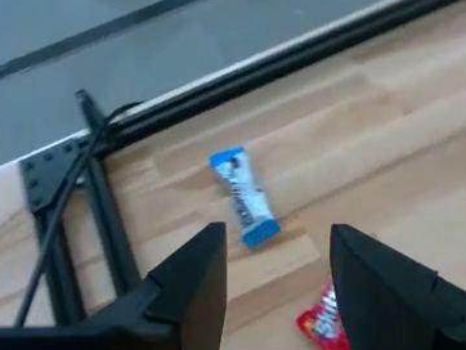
Measuring each object's horizontal distance from the right edge of the image, which is closer, the blue-and-white bar at pixel (x=245, y=196) or the black frame rail at pixel (x=341, y=41)?
A) the black frame rail
B) the blue-and-white bar
A)
In the camera image, which one lacks the other on its left side: the red packet at pixel (x=327, y=321) or the blue-and-white bar at pixel (x=245, y=196)?
A) the red packet
B) the blue-and-white bar
B)
Turned upside down by a half turn, would the image show the black frame rail at pixel (x=341, y=41) in its left half?
A) no
B) yes
B)
